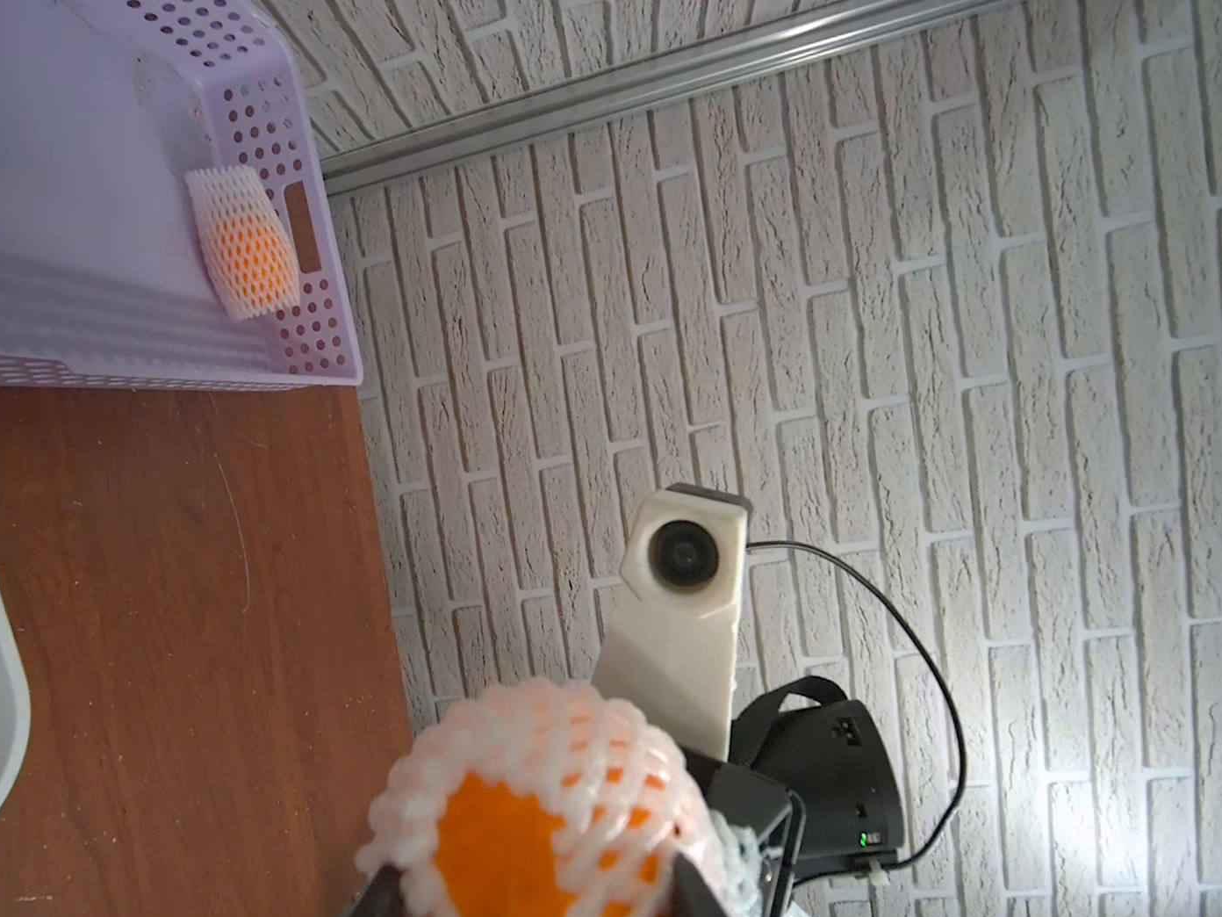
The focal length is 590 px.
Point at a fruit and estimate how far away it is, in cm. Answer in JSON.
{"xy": [494, 912], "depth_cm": 7.9}
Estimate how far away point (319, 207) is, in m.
0.489
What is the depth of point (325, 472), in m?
0.589
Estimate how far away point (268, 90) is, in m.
0.475
